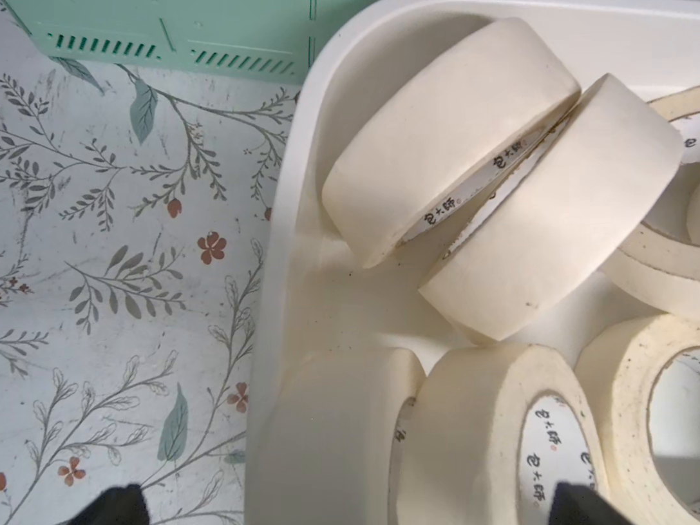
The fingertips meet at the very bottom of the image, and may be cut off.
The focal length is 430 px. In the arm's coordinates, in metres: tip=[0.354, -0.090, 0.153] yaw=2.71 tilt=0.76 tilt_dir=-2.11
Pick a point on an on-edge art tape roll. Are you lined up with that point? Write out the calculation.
On-edge art tape roll: pixel (499, 433)
Where the gripper would land, going straight down: (333, 486)
Offset right in the picture ≈ 0.058 m
Offset up in the picture ≈ 0.011 m
Picture right, in the arm's axes = (cos(yaw), sin(yaw)) = (cos(2.71), sin(2.71)) = (-0.908, 0.418)
Picture up, in the arm's axes = (-sin(yaw), cos(yaw)) = (-0.418, -0.908)
Move = offset right * picture right + offset up * picture up = 0.058 * (-0.908, 0.418) + 0.011 * (-0.418, -0.908) = (-0.057, 0.014) m
Target = tip + move = (0.354, -0.090) + (-0.057, 0.014) = (0.297, -0.076) m
Length of the move = sqrt((-0.057)^2 + 0.014^2) = 0.059 m
Lined up (within 0.02 m)? 0.059 >= 0.02, so no
